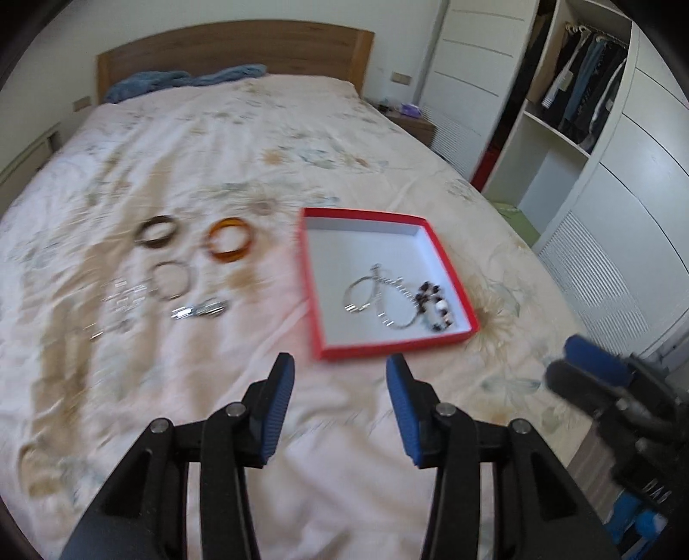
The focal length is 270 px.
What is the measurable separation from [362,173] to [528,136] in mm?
1388

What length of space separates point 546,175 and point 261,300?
1965 mm

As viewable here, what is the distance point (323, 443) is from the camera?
0.215 m

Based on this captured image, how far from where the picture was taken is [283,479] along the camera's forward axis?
0.618 ft

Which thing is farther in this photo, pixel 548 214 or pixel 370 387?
pixel 548 214

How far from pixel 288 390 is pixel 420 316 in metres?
0.261

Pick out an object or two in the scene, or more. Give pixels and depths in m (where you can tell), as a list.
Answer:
- brown bead bracelet [435, 304]
- wooden headboard [233, 52]
- blue cloth [185, 80]
- floral spread [215, 151]: 0.521 m
- dark bangle [156, 233]
- silver chain necklace [375, 297]

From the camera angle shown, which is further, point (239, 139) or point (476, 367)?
point (239, 139)

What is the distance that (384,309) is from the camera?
32.9 centimetres

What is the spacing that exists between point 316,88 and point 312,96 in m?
0.113

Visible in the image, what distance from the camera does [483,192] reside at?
143.6 centimetres

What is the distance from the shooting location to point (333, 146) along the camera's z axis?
62.3 cm

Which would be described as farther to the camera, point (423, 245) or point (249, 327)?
point (423, 245)

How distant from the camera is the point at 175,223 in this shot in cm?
35.4

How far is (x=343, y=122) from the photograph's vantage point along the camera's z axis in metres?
0.824

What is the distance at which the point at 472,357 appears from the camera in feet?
1.007

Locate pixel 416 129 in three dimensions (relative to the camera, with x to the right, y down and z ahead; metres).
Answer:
(0.518, -1.113, 1.533)

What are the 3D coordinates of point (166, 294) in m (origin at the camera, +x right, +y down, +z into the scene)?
(-0.224, 0.005, 0.285)
